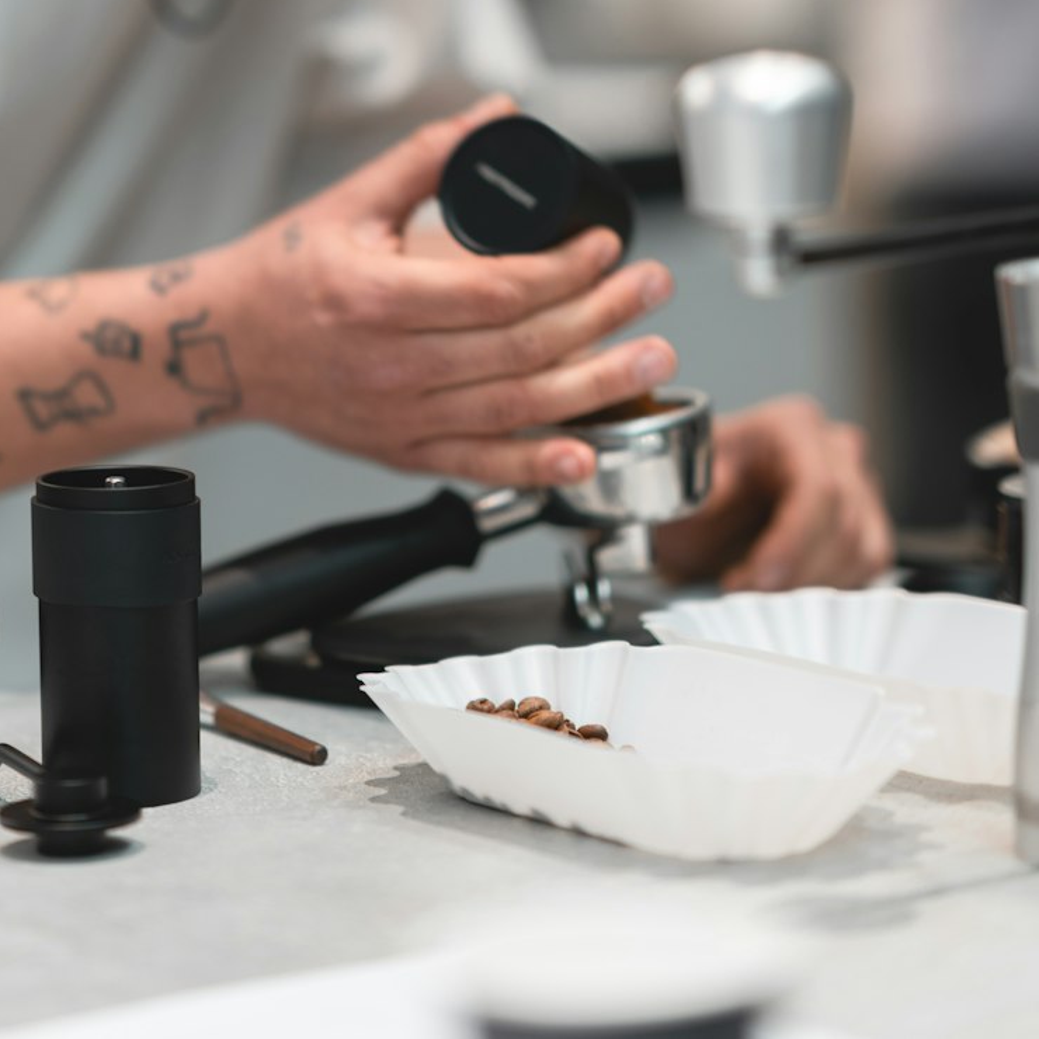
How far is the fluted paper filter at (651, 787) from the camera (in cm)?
228.7
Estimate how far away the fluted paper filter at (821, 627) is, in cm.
240.8
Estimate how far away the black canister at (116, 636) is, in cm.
230.2
